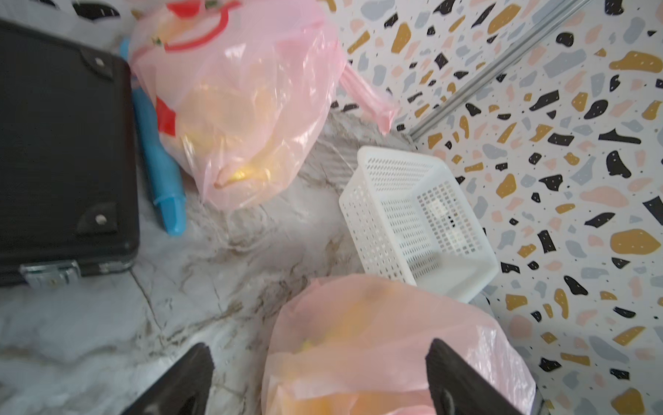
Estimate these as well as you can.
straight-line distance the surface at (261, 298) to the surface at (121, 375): 14.0 centimetres
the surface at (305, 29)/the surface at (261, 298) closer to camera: the surface at (305, 29)
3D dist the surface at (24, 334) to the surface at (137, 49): 26.4 centimetres
